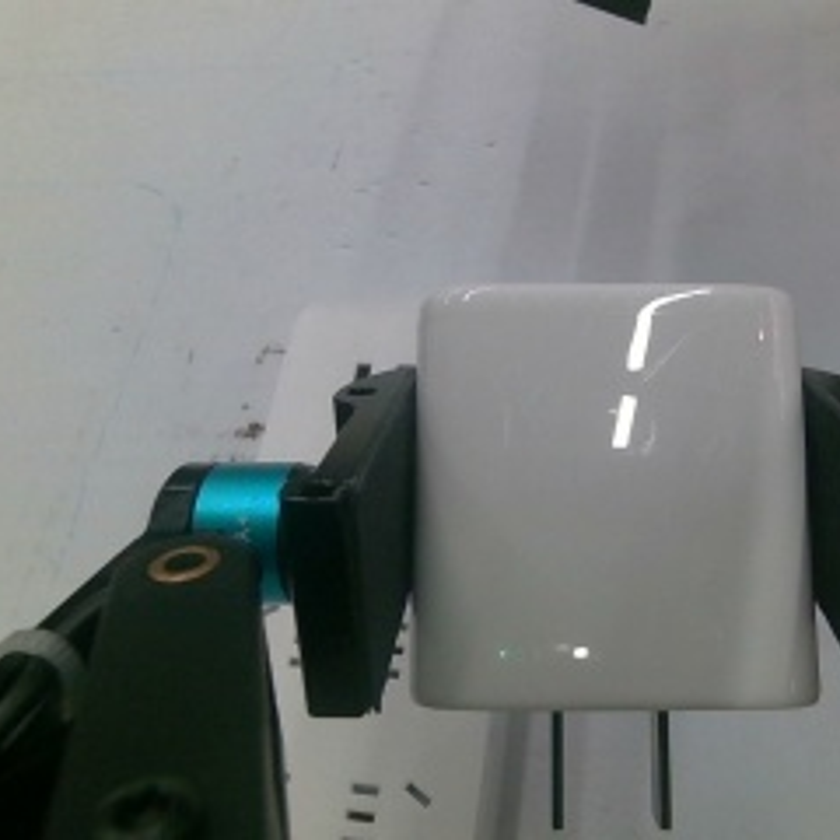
> For my lab report, what is the width of the glossy white plug adapter at <614, 596>? I need it in cm. Return JSON.
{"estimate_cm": 4.7}
